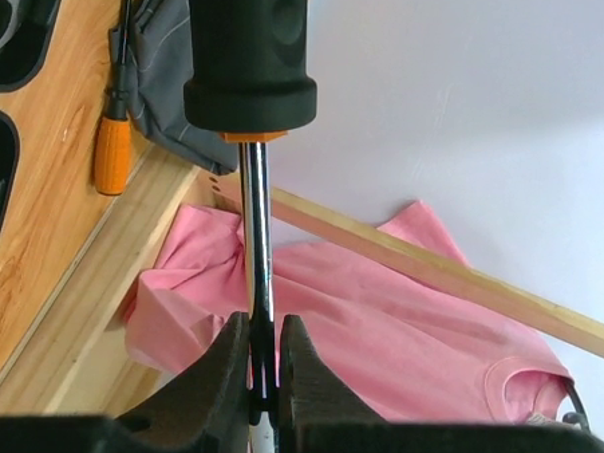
Question: Which is nearer in depth, the spot at pixel (x=283, y=237) or the spot at pixel (x=149, y=129)?
Answer: The spot at pixel (x=149, y=129)

Question: Depth of the spot at pixel (x=502, y=363) from the viewer?
Answer: ~53.8cm

Question: What's the spatial distance between the spot at pixel (x=283, y=237) and the spot at pixel (x=149, y=129)?
Answer: ~29.7cm

Question: What is the distance between the camera and the spot at pixel (x=549, y=378)?
Answer: ~56.0cm

Question: How much distance lies between the spot at pixel (x=522, y=375) and the spot at pixel (x=502, y=363), point to point?
Answer: ~3.3cm

Question: What's the depth of the spot at pixel (x=465, y=0) in this frame?
Answer: ~76.3cm

Question: Less than 100cm from the camera: is that where the spot at pixel (x=522, y=375) is?
Answer: Yes

Question: Can you tell how far the spot at pixel (x=588, y=320) is from the camera?
Answer: ~50.7cm

